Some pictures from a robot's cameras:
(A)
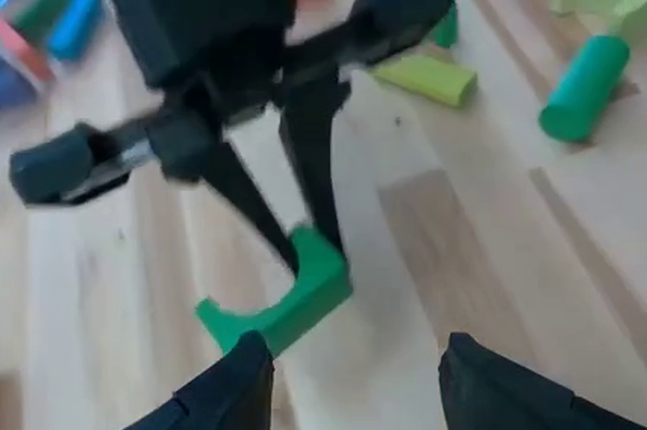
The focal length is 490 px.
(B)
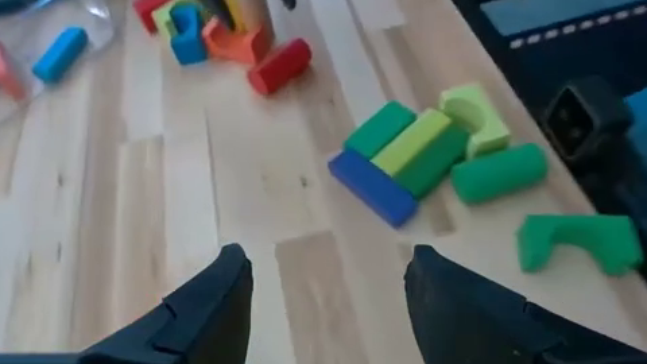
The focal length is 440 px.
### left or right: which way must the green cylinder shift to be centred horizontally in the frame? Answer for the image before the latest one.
Left.

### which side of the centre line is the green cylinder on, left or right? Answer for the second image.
Right.

